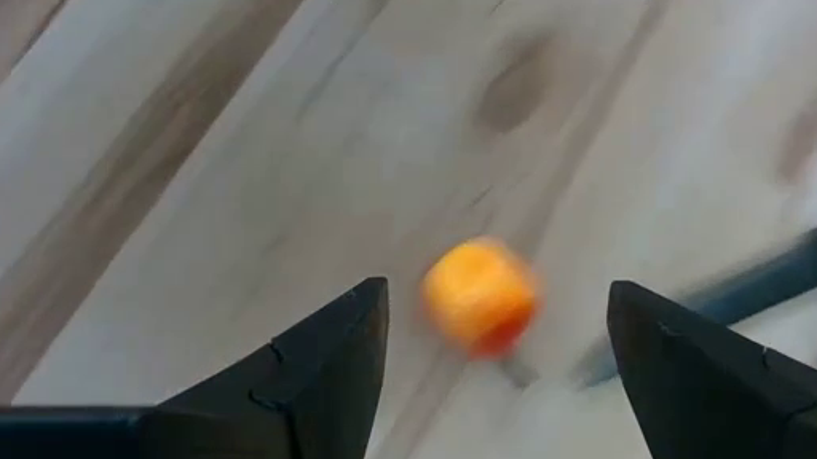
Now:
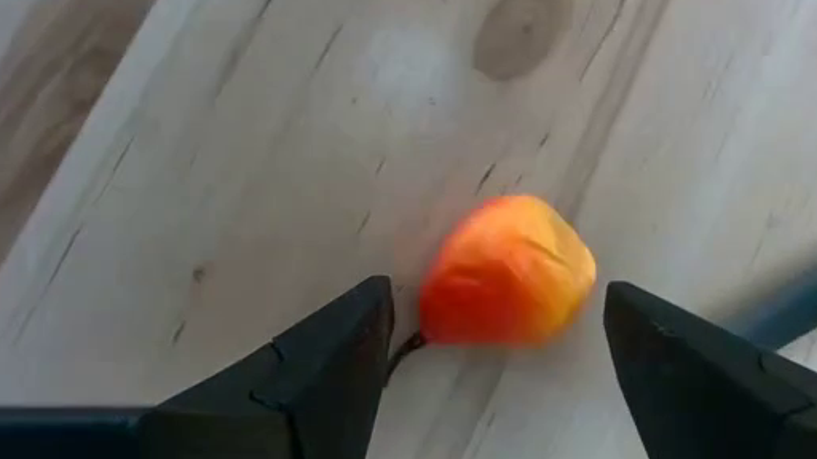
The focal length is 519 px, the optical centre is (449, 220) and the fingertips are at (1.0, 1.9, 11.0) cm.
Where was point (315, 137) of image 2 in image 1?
[354, 171]
